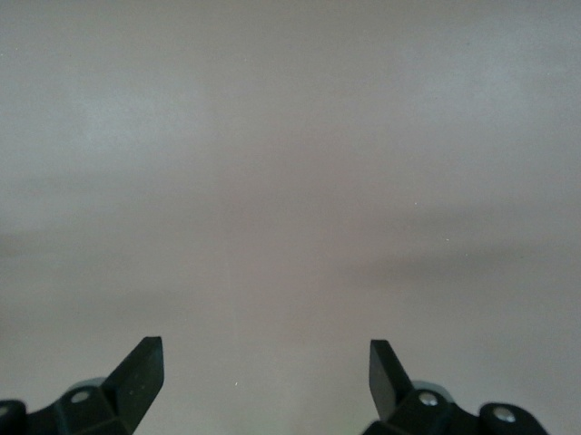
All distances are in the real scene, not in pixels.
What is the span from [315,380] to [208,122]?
17.95 inches

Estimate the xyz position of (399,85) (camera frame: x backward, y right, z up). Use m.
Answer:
(-0.511, 0.157, 0.195)

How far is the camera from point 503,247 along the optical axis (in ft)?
1.823

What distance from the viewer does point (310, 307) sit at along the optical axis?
573 mm

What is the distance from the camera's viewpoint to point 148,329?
579mm

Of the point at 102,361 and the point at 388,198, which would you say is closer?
the point at 388,198

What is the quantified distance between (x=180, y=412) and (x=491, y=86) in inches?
28.76

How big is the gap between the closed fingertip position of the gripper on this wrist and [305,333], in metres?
0.438

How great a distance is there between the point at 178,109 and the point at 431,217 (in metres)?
0.418

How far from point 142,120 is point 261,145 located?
181mm

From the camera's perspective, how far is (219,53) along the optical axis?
0.502 meters

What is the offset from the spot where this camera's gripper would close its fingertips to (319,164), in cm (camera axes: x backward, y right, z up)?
(-36.8, 5.0, 14.2)

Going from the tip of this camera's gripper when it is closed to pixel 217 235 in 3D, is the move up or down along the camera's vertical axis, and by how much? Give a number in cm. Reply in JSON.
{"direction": "up", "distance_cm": 3.4}

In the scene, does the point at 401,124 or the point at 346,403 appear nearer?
the point at 401,124

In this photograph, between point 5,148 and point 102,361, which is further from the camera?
point 102,361

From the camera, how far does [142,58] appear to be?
502mm

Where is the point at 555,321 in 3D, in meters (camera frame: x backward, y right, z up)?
(-0.578, 0.436, -0.170)

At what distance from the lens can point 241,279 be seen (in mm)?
564

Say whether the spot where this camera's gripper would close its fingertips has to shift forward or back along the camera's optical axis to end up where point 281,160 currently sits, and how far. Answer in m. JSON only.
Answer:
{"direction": "forward", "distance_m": 0.366}

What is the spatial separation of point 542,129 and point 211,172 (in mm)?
502

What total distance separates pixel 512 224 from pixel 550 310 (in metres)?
0.166

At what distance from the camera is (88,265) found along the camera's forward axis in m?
0.559

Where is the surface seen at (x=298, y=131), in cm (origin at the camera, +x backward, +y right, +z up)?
(-52.3, 0.8, 13.0)

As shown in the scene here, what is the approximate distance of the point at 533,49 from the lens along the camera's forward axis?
1.649 feet

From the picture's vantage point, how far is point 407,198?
0.541 m
